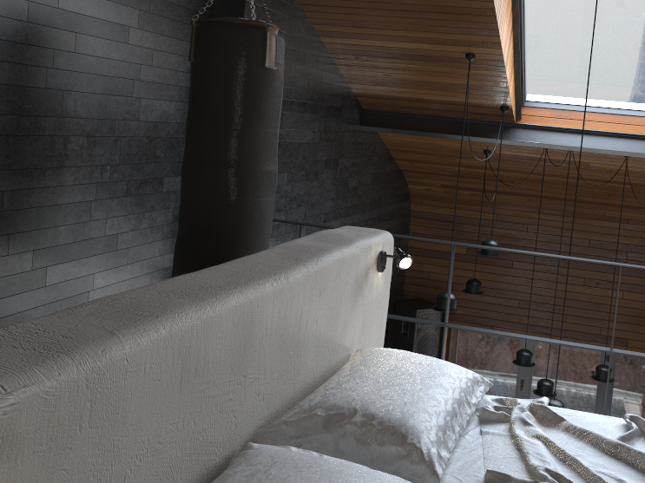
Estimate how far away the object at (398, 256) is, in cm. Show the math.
Opposite edges: (376, 263), (412, 259)
Real size ≈ 14.0 cm
Size in pixels = √((412 − 376)² + (263 − 259)²) = 36 px
Focal length ≈ 770 px
Distance from the camera = focal length × real size ÷ size in pixels = 770 × 14.0 ÷ 36 = 299.4 cm
